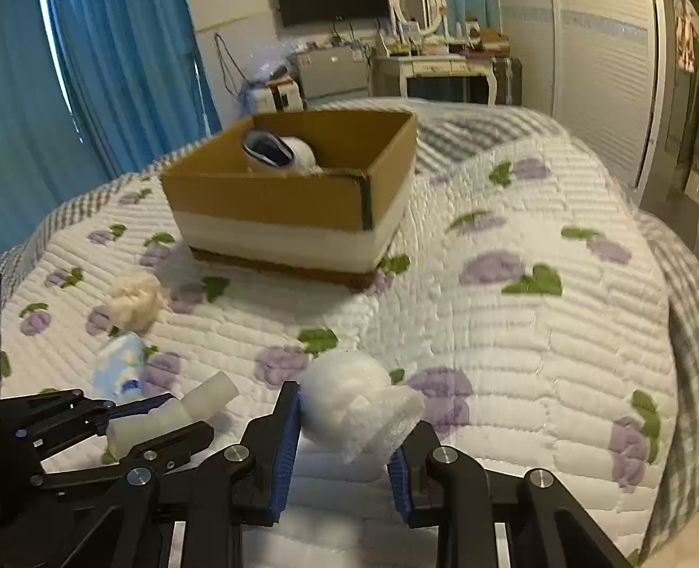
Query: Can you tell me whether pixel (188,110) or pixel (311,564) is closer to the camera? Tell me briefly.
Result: Pixel (311,564), I think.
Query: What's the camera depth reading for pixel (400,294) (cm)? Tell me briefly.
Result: About 24 centimeters.
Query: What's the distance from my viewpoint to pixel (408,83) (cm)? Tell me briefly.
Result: Approximately 184 centimeters.
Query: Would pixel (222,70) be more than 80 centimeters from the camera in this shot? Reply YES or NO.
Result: YES
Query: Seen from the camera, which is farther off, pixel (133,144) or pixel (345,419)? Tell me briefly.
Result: Pixel (133,144) is further.
